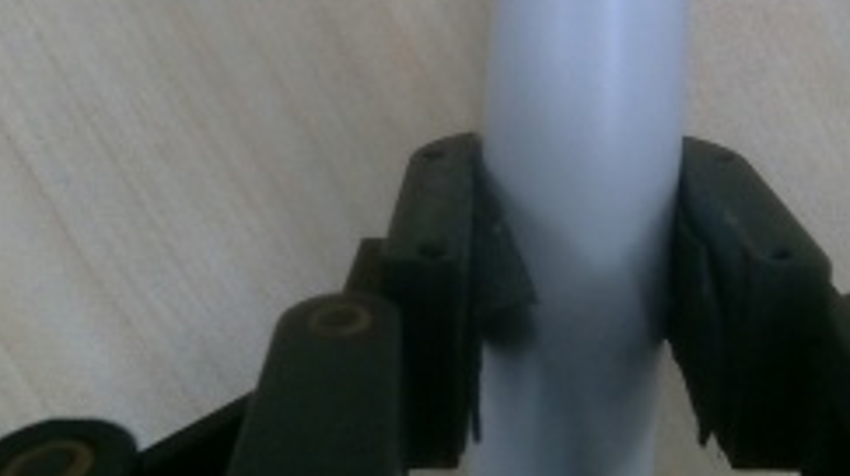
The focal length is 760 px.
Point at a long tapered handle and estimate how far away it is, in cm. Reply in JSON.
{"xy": [582, 54], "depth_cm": 8.5}
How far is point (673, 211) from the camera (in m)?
0.091
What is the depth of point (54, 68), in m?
0.121
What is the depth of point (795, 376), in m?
0.074
